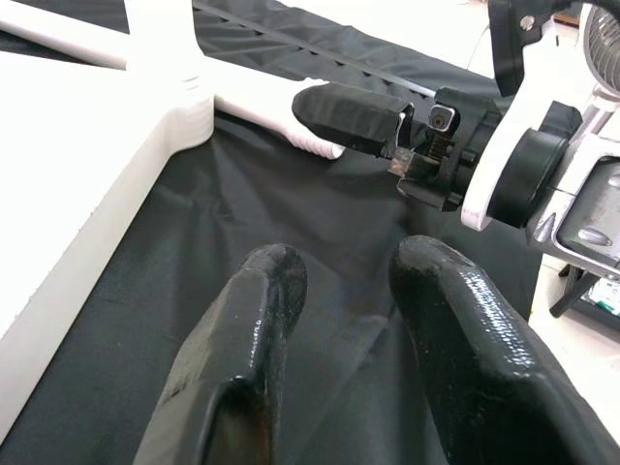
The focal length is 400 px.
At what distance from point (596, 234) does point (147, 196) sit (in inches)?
8.61

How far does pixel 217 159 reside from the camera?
254 millimetres

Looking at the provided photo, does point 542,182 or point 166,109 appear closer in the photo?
point 542,182

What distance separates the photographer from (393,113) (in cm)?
19.5

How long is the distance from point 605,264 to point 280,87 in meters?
0.209

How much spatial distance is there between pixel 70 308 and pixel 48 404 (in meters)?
0.035

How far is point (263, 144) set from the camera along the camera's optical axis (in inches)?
10.72

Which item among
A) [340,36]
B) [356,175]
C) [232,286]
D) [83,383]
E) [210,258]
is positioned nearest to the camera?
[232,286]

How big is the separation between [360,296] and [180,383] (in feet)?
0.471

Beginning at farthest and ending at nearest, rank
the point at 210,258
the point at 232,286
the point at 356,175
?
the point at 356,175, the point at 210,258, the point at 232,286

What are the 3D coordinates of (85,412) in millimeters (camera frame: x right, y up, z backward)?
(-80, -62, -137)

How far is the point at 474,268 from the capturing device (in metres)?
0.076

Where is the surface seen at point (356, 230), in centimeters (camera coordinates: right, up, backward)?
(2.4, 0.3, -23.0)

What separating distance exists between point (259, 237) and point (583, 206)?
0.150m

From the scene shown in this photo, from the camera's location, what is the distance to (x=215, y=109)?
294 mm

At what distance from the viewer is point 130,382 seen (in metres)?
0.147

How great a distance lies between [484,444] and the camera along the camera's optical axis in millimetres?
60

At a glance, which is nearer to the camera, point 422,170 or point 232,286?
point 232,286

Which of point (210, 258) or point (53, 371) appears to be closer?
point (53, 371)

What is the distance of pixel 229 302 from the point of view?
6.9 cm

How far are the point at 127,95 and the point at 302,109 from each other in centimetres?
10.6

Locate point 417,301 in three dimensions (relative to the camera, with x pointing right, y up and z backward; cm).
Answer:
(2.1, -1.4, -8.1)

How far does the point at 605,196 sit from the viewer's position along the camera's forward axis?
6.09 inches
